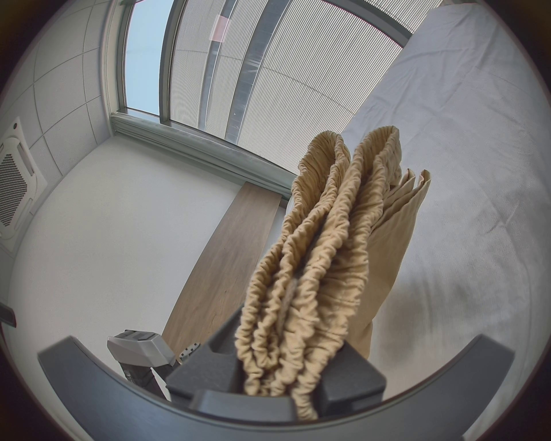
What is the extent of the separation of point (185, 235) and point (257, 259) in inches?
22.52

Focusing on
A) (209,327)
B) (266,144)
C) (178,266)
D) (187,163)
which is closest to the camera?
(209,327)

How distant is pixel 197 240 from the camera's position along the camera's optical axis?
1.024 m

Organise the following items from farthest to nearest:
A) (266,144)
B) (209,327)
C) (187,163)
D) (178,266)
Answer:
1. (187,163)
2. (266,144)
3. (178,266)
4. (209,327)

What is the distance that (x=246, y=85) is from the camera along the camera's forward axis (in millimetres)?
854

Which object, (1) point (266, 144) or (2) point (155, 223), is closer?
(2) point (155, 223)

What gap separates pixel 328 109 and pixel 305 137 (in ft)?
0.890

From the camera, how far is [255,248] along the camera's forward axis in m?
1.098

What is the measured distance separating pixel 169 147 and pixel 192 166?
0.318 m

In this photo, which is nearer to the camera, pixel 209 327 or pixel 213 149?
pixel 209 327

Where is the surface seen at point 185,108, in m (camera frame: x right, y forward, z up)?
(-0.856, 1.071, 1.067)

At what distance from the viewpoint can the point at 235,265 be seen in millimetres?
980

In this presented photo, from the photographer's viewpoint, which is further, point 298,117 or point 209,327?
point 298,117

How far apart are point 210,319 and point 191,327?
0.423ft

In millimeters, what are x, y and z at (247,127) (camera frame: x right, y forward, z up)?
(-230, 1121, 786)

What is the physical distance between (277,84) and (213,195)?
40.98 inches

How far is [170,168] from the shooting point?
50.30 inches

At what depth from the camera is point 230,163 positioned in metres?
1.269

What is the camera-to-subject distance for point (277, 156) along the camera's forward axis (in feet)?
4.120

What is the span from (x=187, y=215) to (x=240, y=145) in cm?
78.0

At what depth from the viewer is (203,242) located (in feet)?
3.389

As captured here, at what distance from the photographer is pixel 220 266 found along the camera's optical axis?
0.948 meters

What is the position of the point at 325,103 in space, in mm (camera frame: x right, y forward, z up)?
(346, 832, 808)
